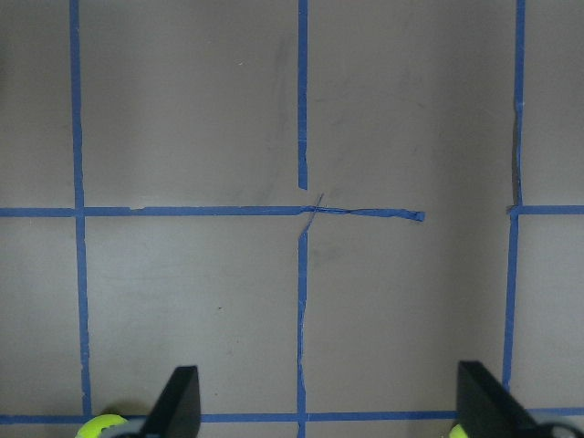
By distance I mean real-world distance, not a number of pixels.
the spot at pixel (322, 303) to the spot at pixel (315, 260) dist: 49 millimetres
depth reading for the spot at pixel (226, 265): 469 millimetres
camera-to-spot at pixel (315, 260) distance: 470 millimetres
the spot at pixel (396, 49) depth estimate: 457 millimetres
